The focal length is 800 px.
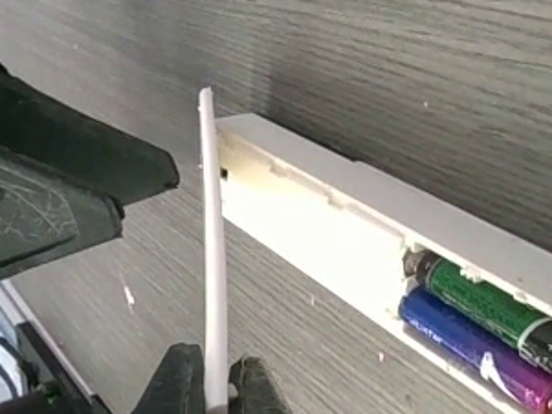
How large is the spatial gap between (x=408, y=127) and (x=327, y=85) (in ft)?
0.115

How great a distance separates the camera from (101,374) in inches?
18.61

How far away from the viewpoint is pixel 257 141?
0.768 feet

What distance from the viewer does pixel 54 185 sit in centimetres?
23.3

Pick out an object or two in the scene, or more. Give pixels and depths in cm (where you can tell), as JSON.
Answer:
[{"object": "thin white battery cover", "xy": [213, 246]}, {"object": "green battery", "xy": [488, 312], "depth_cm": 16.6}, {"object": "remote", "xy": [336, 222], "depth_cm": 20.3}, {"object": "purple-blue battery", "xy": [475, 361], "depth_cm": 17.2}]

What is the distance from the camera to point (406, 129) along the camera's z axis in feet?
0.693

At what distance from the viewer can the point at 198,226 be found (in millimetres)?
322

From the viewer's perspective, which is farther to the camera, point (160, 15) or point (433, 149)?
point (160, 15)

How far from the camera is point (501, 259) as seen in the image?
0.560 ft

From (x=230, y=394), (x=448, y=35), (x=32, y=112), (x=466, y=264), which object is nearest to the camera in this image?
(x=230, y=394)

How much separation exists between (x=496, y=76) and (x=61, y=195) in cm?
12.6

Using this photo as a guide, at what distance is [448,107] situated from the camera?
0.198 m

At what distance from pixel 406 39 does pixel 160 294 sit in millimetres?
203

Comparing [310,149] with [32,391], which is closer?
[310,149]

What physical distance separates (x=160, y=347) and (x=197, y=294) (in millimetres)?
61

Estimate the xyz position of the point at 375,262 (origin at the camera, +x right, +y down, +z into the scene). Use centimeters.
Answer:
(2.4, 1.4, 19.4)

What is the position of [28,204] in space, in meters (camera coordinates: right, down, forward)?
(-0.074, -0.001, 0.235)

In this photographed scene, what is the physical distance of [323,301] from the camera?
25.8 centimetres
